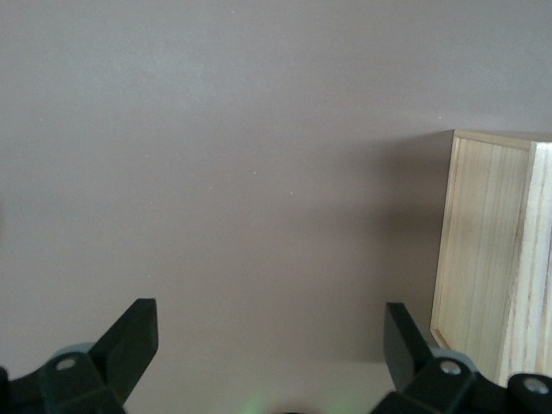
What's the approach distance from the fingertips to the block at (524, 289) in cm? 25.5
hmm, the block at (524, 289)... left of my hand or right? right
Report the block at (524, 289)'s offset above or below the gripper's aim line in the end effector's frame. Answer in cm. 8.3 down
